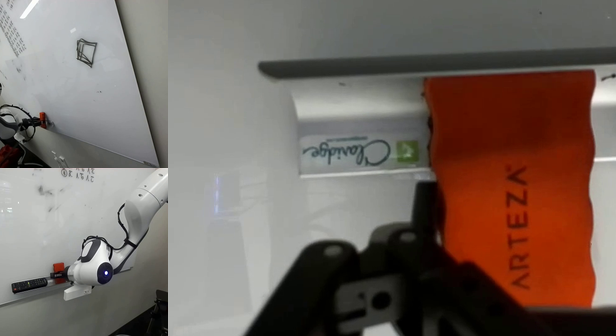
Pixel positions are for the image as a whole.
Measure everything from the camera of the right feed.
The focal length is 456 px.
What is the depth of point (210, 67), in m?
0.201
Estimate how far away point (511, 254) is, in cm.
15.8
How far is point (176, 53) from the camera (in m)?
0.200
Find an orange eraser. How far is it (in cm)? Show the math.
Pixel: (521, 128)
Endpoints: (438, 188), (588, 188)
Apparent span = 588 − 438 = 150 px
Actual span ≈ 5.2 cm
Depth = focal length × actual span / apparent span = 456 × 5.2 / 150 = 15.8 cm
